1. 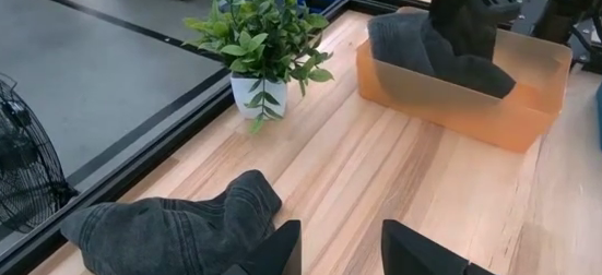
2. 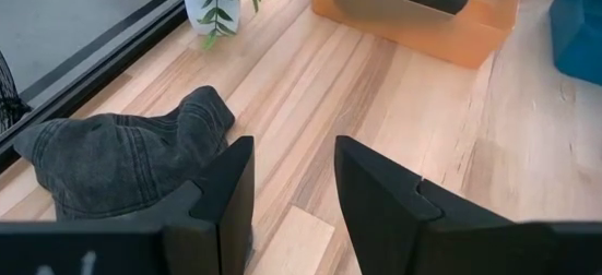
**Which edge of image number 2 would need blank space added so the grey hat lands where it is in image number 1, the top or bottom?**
top

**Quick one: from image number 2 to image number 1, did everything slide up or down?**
down

